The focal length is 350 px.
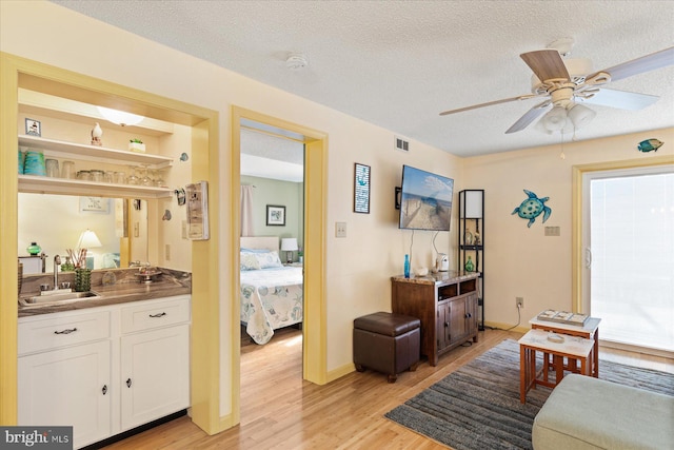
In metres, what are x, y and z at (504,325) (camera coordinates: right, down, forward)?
(2.25, 1.34, 4.73)

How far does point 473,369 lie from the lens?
131 inches

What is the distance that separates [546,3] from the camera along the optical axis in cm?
166

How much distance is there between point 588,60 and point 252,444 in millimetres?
2869

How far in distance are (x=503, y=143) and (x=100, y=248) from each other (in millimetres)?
4360

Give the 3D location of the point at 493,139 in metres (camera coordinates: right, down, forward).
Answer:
(1.82, -0.99, 4.11)

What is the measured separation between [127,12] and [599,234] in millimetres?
4890

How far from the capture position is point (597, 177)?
163 inches

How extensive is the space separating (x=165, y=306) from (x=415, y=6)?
7.41 feet

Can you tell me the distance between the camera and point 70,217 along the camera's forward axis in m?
2.65

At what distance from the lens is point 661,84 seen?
2.55 m

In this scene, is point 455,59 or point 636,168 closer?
point 455,59

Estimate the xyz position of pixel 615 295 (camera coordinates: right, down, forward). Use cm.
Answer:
(318, 80, 403)

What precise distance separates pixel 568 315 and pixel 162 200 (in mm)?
3668

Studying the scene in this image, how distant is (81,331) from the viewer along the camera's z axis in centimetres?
196

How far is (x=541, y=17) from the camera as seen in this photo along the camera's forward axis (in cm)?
176

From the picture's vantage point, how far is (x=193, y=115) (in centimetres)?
221

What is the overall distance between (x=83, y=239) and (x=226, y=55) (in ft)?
5.96

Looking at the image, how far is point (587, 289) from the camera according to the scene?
418 centimetres

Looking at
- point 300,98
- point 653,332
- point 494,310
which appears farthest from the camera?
point 494,310

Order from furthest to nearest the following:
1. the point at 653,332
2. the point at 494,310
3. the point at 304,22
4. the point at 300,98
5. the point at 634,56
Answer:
the point at 494,310, the point at 653,332, the point at 300,98, the point at 634,56, the point at 304,22

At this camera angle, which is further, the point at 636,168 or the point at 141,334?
the point at 636,168

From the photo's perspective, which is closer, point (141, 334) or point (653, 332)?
point (141, 334)
